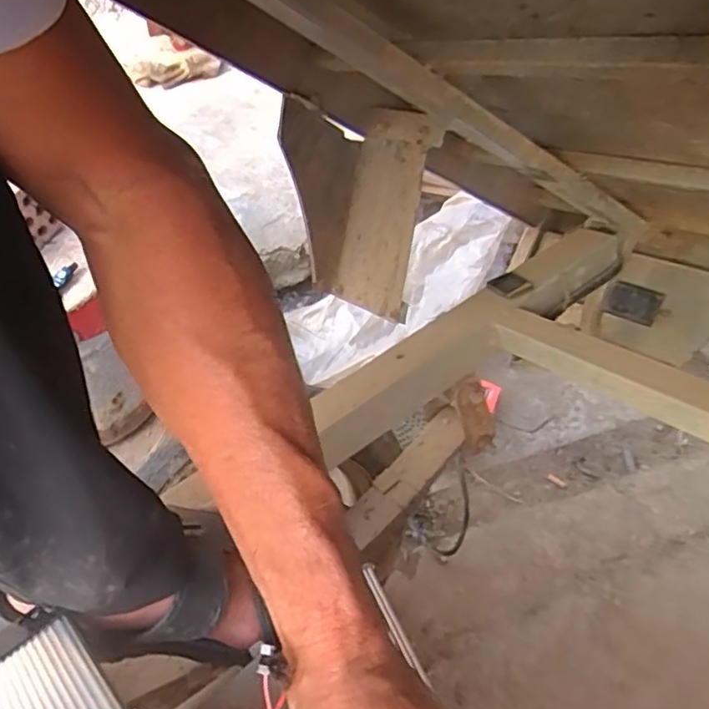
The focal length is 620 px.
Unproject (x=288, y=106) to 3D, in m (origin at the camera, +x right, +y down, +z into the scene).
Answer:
(-0.073, -0.270, 0.646)

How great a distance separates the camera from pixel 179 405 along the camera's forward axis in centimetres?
28.9

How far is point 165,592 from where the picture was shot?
0.406 meters

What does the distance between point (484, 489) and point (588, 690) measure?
329mm

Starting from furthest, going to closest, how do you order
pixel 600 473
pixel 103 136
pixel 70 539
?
pixel 600 473, pixel 70 539, pixel 103 136

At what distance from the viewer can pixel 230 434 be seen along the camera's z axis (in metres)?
0.280

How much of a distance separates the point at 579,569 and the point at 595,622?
0.254 ft

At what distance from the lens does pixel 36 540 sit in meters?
0.342

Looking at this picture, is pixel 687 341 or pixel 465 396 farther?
pixel 687 341

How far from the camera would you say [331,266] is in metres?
0.768

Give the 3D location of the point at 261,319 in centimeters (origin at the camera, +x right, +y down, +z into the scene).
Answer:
(-4.5, -1.7, 28.9)

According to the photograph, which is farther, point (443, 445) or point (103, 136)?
point (443, 445)

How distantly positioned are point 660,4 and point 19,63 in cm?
33.1

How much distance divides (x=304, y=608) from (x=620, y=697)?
0.847 metres

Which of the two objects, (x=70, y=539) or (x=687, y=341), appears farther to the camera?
(x=687, y=341)

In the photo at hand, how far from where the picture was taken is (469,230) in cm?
134.1

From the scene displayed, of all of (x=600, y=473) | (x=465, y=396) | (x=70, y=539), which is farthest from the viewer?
(x=600, y=473)

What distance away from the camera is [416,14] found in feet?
1.501

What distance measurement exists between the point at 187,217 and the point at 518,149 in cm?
44.5

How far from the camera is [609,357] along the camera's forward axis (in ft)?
1.988

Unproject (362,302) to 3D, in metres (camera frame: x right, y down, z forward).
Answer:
(0.006, -0.063, 0.732)

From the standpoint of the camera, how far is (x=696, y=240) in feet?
2.746

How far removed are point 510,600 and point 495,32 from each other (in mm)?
837
